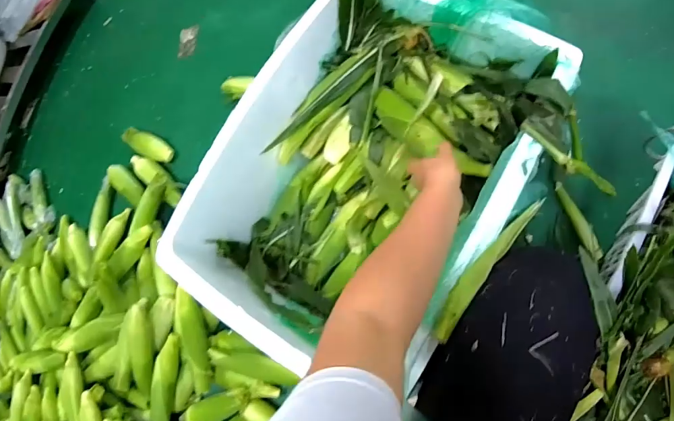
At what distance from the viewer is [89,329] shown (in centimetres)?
86.0

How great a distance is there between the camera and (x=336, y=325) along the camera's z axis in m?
0.355

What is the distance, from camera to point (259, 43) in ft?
3.585

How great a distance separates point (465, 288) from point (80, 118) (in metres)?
1.491

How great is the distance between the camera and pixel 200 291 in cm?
58.5

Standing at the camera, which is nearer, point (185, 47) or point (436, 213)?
point (436, 213)

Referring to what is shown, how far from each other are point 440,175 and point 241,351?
0.548 metres

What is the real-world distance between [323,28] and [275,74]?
124 mm

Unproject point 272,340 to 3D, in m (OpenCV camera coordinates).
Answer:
(-0.091, 0.172, 0.533)

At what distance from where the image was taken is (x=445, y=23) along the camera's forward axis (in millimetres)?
624

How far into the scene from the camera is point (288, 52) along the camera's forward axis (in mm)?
655

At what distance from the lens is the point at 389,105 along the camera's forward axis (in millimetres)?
733

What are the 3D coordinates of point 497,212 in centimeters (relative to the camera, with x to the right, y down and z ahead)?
(20.0, 0.2, 48.9)

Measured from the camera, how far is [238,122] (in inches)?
25.41

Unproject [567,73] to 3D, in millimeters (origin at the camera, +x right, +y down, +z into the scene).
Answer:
(318, -200, 497)

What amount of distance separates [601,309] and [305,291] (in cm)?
54.7

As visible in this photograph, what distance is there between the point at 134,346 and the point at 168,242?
393 mm

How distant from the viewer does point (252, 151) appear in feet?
2.314

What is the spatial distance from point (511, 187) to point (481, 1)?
11.80 inches
